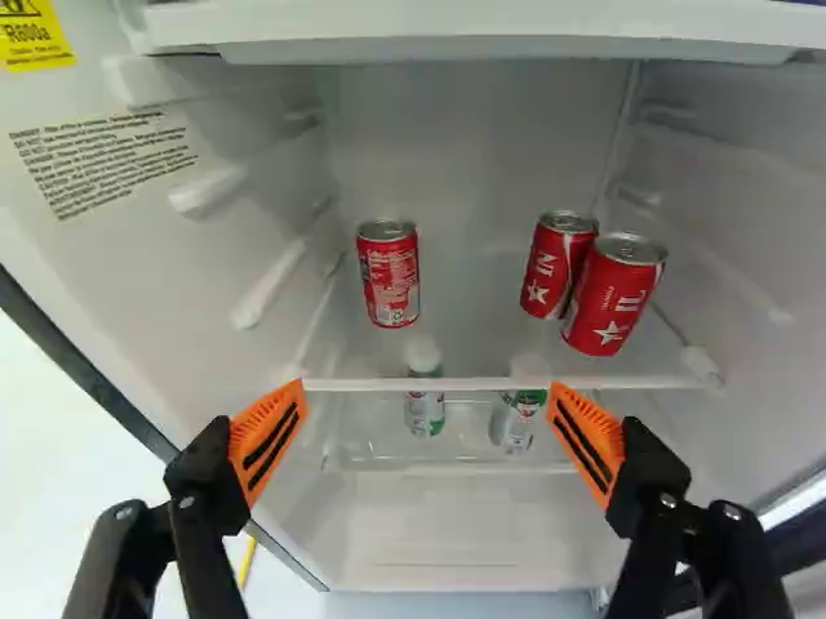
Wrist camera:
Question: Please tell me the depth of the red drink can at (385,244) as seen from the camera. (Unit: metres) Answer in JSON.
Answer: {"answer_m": 0.271}

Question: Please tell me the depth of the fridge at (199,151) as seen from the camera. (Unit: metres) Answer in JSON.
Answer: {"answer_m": 0.183}

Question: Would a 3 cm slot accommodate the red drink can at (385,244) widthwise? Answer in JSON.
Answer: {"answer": false}

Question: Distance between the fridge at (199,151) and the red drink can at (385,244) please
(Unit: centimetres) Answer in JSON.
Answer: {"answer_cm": 13.9}

